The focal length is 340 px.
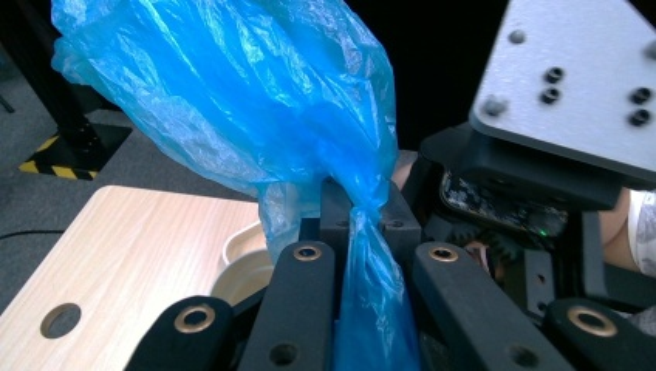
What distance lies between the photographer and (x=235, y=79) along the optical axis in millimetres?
103

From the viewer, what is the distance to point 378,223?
8.8 cm

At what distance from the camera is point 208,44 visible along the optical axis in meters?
0.103

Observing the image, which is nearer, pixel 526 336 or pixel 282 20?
pixel 526 336

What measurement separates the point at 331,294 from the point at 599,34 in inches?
4.21

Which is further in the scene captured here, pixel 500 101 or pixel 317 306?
pixel 500 101

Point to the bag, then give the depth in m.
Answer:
(232, 93), 0.105 m

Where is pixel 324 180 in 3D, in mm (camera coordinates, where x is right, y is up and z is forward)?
(-1, 2, 111)

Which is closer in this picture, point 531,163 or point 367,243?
point 367,243

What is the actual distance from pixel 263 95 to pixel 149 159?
1.627m

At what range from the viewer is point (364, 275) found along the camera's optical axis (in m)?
0.080

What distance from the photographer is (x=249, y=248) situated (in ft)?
1.844

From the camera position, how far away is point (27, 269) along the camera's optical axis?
1179 millimetres

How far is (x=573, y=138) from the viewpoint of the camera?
3.65 inches

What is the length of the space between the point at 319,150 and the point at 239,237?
0.484 m

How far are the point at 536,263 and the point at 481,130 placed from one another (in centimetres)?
6.2

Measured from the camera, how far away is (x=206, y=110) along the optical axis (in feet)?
0.361

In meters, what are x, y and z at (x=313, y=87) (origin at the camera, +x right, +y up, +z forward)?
(-0.004, 0.028, 0.097)
